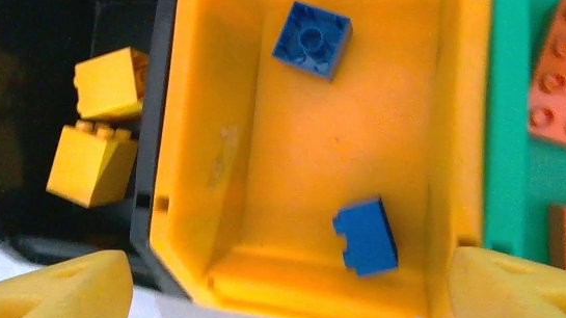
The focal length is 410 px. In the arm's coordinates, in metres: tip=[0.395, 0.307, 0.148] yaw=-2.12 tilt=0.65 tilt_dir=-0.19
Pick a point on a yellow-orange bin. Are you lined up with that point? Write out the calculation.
Yellow-orange bin: pixel (215, 74)
Going straight down, the gripper lands at: (342, 221)
Gap right in the picture: about -0.053 m
Gap up in the picture: about 0.067 m
Picture right, in the arm's axes = (cos(yaw), sin(yaw)) = (cos(-2.12), sin(-2.12)) = (-0.522, -0.853)
Picture up, in the arm's axes = (-sin(yaw), cos(yaw)) = (0.853, -0.522)
Move = gap right * picture right + gap up * picture up = -0.053 * (-0.522, -0.853) + 0.067 * (0.853, -0.522) = (0.085, 0.010) m
Target = tip + move = (0.395, 0.307) + (0.085, 0.010) = (0.480, 0.317) m
Distance to move = sqrt(0.085^2 + 0.010^2) = 0.086 m
Lined up (within 0.02 m)? 0.086 >= 0.02, so no
